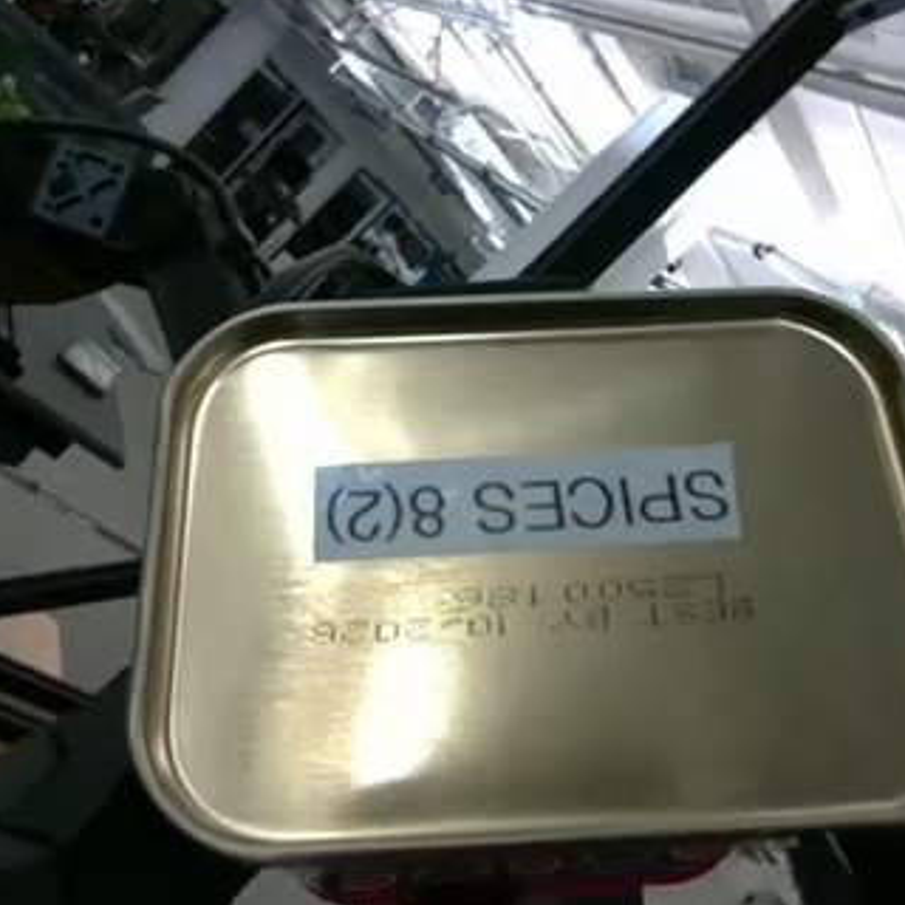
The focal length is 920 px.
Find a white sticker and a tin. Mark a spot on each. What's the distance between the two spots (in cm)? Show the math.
White sticker: at (640, 496), depth ≈ 7.2 cm
Tin: at (558, 595), depth ≈ 6.9 cm
Difference in the image plane ≈ 1.0 cm
Depth difference = 7.2 − 6.9 = 0.3 cm
Straight-line distance = √(difference in the image plane² + depth difference²) = √(1.0² + 0.3²) = 1.0 cm
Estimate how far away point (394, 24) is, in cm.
489.5
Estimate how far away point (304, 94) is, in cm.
491.2
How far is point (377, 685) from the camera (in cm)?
6.6
